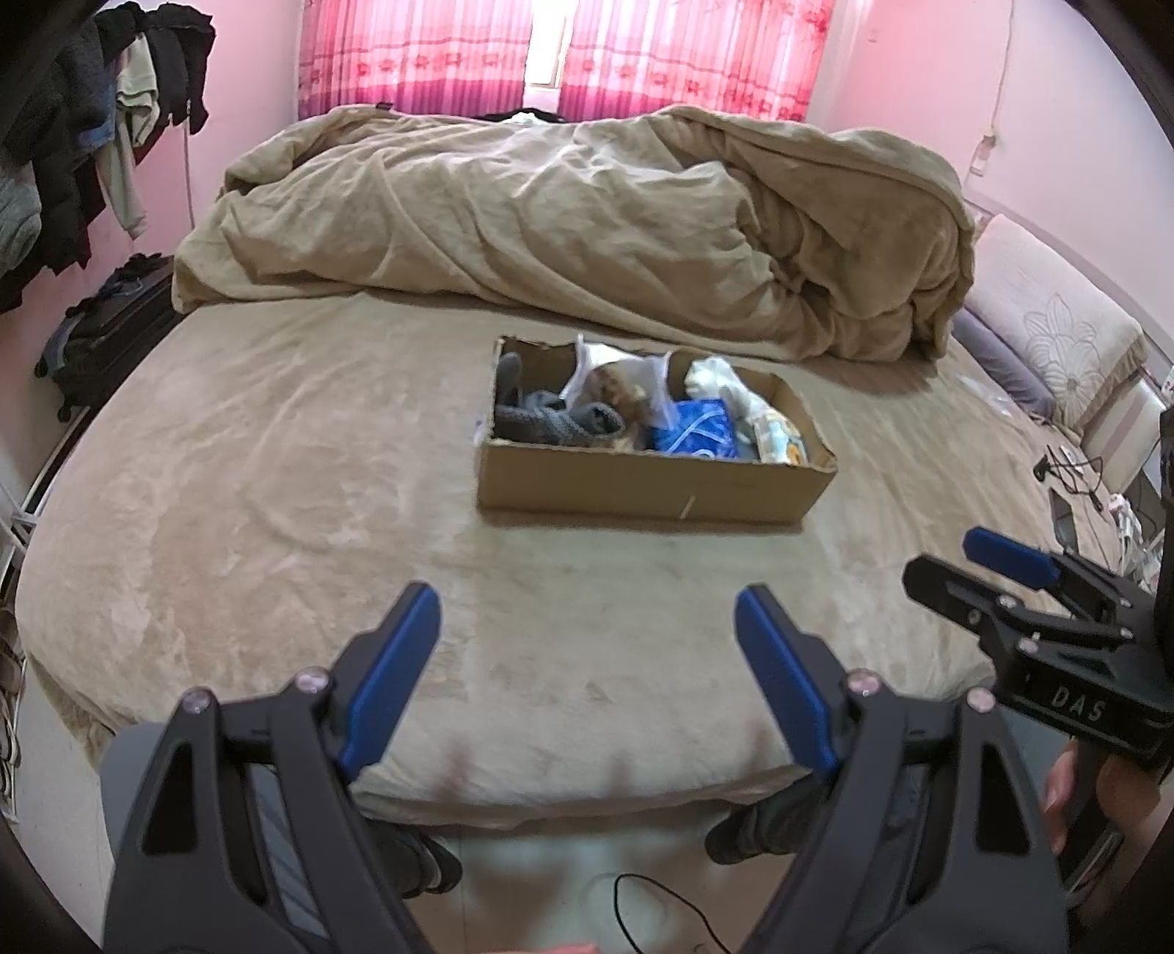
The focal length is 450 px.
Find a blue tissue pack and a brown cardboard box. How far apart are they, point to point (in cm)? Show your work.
Blue tissue pack: at (703, 432), depth ~ 32.3 cm
Brown cardboard box: at (536, 478), depth ~ 28.1 cm
Offset in the image plane ~ 12.2 cm
Depth offset = 32.3 - 28.1 = 4.2 cm
Distance = sqrt(offset in the image plane**2 + depth offset**2) = sqrt(12.2**2 + 4.2**2) = 12.9 cm
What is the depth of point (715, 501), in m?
0.31
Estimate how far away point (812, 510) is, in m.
0.36
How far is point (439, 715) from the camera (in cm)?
21.4
